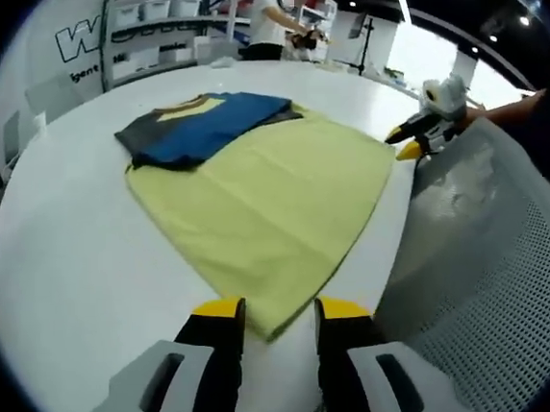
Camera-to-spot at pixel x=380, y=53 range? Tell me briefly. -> Looks like 363.5 centimetres.
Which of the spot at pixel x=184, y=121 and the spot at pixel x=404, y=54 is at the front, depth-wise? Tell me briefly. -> The spot at pixel x=184, y=121.
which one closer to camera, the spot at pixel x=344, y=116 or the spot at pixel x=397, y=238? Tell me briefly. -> The spot at pixel x=397, y=238 is closer.
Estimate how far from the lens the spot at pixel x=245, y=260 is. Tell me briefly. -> Somewhere near 14.8 centimetres.
